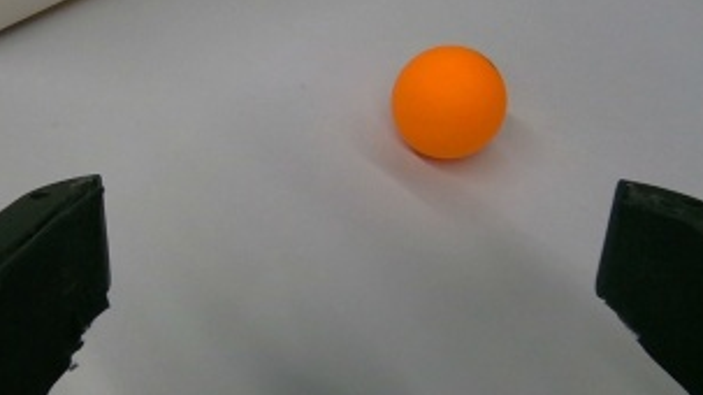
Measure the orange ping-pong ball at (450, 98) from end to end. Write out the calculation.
Real size ≈ 3.9 cm
Edges: (450, 45), (450, 159)
Apparent size = 159 − 45 = 114 px
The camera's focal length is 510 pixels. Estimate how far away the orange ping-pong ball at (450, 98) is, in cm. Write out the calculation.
Depth = focal length × real size ÷ apparent size = 510 × 3.9 ÷ 114 = 17.4 cm
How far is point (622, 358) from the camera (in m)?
0.142
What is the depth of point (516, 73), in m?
0.219
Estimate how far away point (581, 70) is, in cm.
21.7
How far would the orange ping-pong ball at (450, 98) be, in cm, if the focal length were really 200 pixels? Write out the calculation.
Depth = focal length × real size ÷ apparent size = 200 × 3.9 ÷ 114 = 6.8 cm
